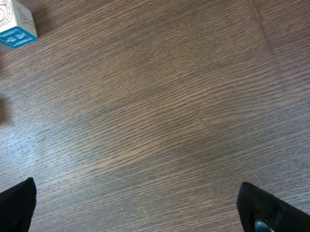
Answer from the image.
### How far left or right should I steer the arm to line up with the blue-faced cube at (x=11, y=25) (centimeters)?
Left: 11.4 cm

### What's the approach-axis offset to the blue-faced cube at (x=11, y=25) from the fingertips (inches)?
5.2 in

